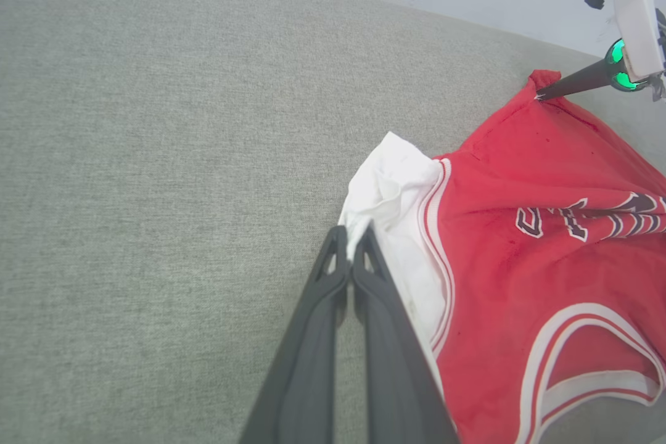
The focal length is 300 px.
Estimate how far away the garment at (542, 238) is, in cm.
23.4
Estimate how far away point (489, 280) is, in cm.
20.6
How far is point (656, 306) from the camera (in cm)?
23.3
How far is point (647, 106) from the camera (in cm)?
44.3
